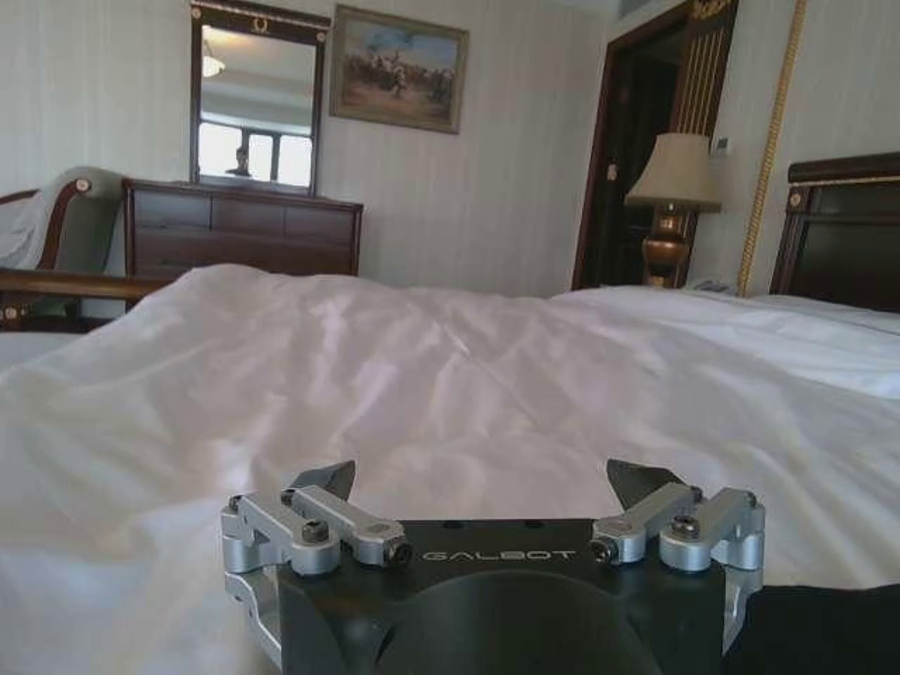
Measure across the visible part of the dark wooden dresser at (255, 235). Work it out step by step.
Actual span ≈ 114.0 cm
Edge pixels: (125, 228), (358, 242)
Span in pixels = √((358 − 125)² + (242 − 228)²) = 233 px
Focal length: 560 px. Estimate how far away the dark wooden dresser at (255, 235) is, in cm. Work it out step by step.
Depth = focal length × actual span / span in pixels = 560 × 114.0 / 233 = 274.0 cm
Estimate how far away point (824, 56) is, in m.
2.13
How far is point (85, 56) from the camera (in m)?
2.90
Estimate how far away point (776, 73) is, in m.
2.35
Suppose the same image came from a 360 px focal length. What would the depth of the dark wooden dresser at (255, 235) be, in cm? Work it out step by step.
Depth = focal length × actual span / span in pixels = 360 × 114.0 / 233 = 176.1 cm
